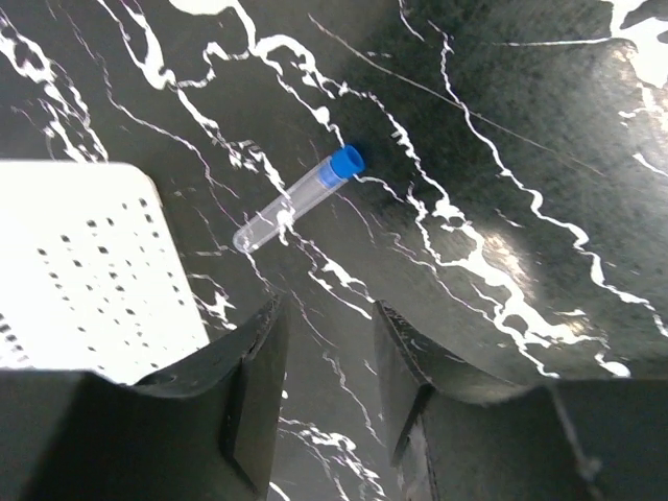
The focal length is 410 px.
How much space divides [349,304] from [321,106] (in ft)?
0.34

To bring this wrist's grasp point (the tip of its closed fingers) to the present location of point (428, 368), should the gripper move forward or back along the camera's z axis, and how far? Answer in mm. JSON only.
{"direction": "back", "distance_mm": 66}

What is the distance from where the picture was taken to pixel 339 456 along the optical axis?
283 mm

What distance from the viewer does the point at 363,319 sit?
0.732 ft

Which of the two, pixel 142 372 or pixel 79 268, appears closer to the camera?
pixel 79 268

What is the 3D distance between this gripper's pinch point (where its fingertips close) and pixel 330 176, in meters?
0.06

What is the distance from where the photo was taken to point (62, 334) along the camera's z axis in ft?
1.11

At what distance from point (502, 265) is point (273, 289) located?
124mm

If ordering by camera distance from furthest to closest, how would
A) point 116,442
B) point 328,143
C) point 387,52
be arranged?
1. point 328,143
2. point 387,52
3. point 116,442

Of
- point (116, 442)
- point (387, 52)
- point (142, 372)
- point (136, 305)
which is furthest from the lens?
point (142, 372)

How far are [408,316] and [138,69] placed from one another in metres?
0.19

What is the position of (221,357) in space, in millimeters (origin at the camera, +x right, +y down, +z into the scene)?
(-24, 22, 87)

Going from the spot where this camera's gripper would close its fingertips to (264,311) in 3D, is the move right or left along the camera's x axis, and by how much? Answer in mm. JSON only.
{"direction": "left", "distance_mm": 20}

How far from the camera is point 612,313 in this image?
0.17m

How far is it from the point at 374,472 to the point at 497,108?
24.1cm

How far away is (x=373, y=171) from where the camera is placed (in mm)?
184

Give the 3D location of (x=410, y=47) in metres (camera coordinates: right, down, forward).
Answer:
(0.029, -0.081, 0.157)

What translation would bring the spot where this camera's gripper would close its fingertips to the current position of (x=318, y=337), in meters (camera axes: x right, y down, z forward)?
(-0.008, 0.030, 0.091)

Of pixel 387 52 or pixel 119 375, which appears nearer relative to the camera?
pixel 387 52

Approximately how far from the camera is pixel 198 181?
222mm

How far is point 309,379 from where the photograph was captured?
0.26m

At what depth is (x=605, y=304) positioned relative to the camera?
6.82 inches

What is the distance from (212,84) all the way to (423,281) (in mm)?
139

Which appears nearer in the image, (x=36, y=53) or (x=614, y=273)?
(x=614, y=273)

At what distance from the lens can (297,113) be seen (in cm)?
18.5

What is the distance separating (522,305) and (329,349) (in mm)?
110

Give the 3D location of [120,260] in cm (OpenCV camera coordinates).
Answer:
(-14.2, 0.4, 26.8)
